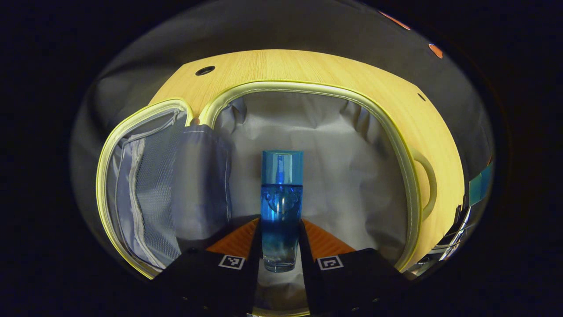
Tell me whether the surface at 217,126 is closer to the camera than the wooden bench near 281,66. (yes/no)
yes
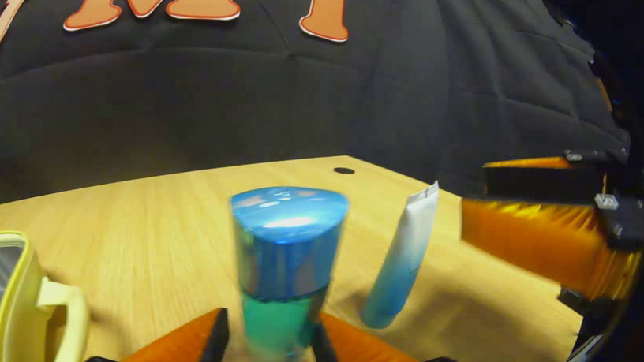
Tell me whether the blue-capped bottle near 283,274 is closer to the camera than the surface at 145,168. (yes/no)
yes
